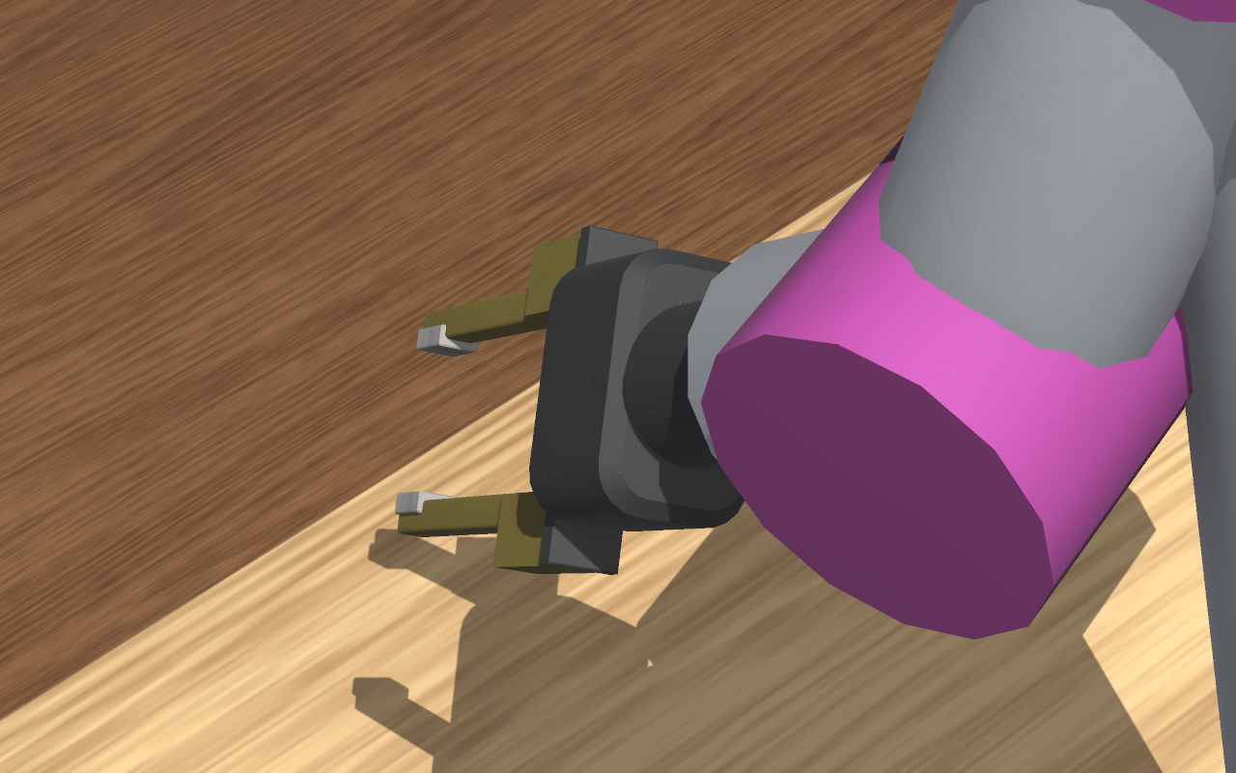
1. Between the spot at 1204,520 and the spot at 880,132, what's closest to the camera?
Should be the spot at 1204,520.
2. The spot at 1032,370 — depth?
0.52 m, roughly.
3. Camera distance of the spot at 1192,234?
0.51 m.
4. In the actual world, the spot at 880,132 is how far from the spot at 1204,520?
About 1.53 m.
5. Tell me the distance from the viewpoint to the spot at 307,152.
Its depth is about 2.12 m.
